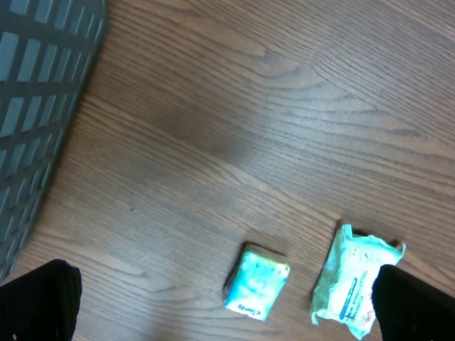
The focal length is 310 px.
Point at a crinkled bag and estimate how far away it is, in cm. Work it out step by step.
Position in the image: (360, 253)
Opposite edges: (339, 322), (373, 236)
Size in the image = √((373 − 339)² + (322 − 236)²) = 92 px
Real size ≈ 10.3 cm
Depth = focal length × real size / size in the image = 310 × 10.3 / 92 = 34.7 cm
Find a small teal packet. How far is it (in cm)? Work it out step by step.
Position in the image: (259, 275)
Opposite edges: (241, 312), (271, 251)
Size in the image = √((271 − 241)² + (312 − 251)²) = 68 px
Real size ≈ 7.5 cm
Depth = focal length × real size / size in the image = 310 × 7.5 / 68 = 34.2 cm
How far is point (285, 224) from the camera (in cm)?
35.4
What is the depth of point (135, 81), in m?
0.320
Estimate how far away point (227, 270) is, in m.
0.367
